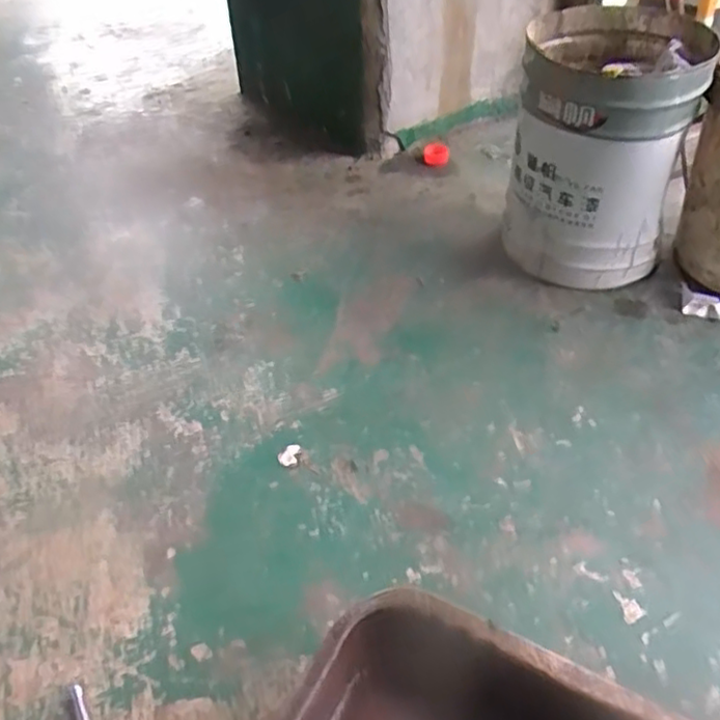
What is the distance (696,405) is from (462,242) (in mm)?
508

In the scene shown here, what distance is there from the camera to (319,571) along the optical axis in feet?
2.496

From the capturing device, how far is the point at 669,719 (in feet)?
1.778

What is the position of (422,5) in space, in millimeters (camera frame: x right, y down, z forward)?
(119, -670, 1305)

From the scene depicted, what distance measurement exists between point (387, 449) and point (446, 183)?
0.696 meters

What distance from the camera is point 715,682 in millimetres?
651

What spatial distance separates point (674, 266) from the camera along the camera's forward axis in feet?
3.629

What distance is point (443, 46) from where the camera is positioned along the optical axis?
53.66 inches

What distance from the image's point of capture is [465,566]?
760 millimetres

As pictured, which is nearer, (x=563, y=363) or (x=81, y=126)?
(x=563, y=363)

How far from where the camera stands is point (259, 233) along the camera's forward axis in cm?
123.8

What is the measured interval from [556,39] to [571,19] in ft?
0.144

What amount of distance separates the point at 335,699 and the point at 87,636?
26.9cm

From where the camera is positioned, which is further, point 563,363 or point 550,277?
point 550,277

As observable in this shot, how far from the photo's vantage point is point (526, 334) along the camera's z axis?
3.253 ft

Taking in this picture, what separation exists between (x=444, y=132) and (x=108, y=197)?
686 mm

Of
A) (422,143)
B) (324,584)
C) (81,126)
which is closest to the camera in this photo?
(324,584)

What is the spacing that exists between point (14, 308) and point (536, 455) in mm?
873

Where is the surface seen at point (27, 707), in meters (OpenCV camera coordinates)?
(-0.318, 0.331, 0.666)

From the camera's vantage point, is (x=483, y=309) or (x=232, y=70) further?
(x=232, y=70)

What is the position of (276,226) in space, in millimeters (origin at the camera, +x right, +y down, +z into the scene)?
(-155, -248, 1284)

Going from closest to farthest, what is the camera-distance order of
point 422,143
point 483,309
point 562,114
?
point 562,114
point 483,309
point 422,143

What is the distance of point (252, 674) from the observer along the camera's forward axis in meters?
0.677
